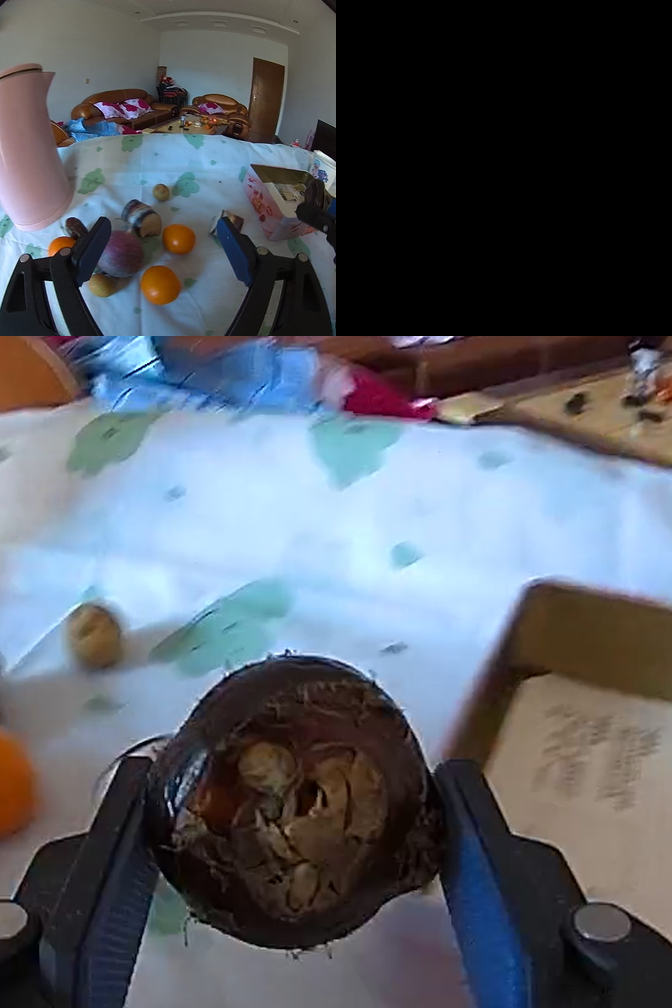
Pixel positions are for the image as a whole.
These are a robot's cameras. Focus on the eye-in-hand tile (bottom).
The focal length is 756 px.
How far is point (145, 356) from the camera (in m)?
1.348
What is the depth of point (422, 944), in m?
0.188
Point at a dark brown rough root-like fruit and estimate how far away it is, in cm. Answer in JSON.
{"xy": [293, 801], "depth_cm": 9.6}
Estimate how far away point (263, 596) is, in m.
0.340
